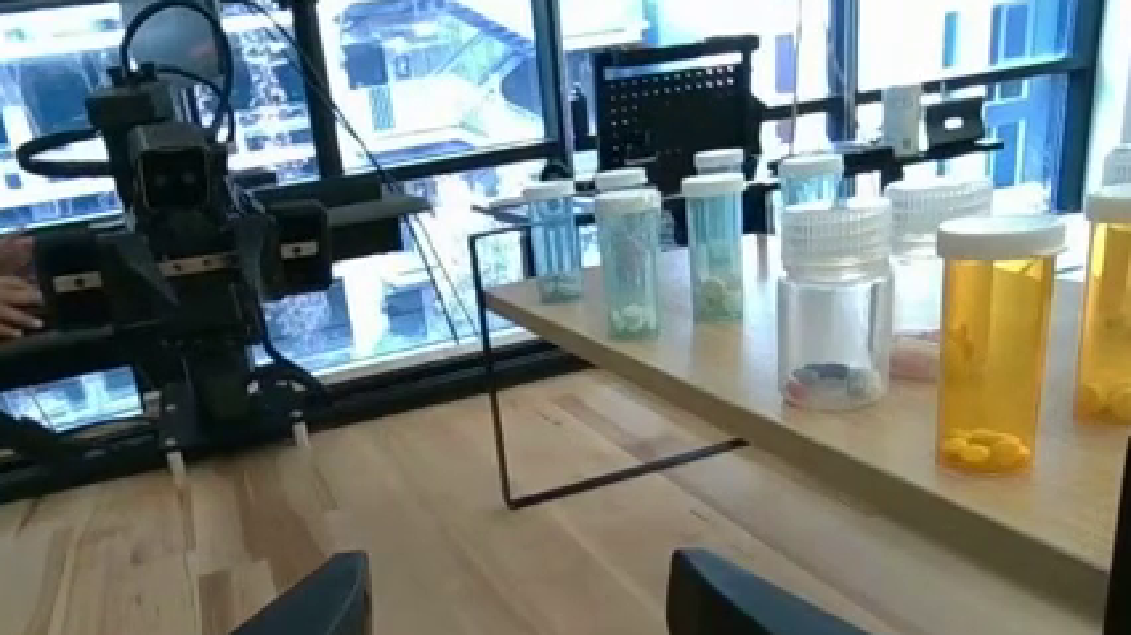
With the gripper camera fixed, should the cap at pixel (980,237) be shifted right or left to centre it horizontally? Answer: left
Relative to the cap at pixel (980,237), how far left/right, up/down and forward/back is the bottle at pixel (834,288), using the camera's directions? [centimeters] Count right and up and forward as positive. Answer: (-0.6, -0.1, 6.5)
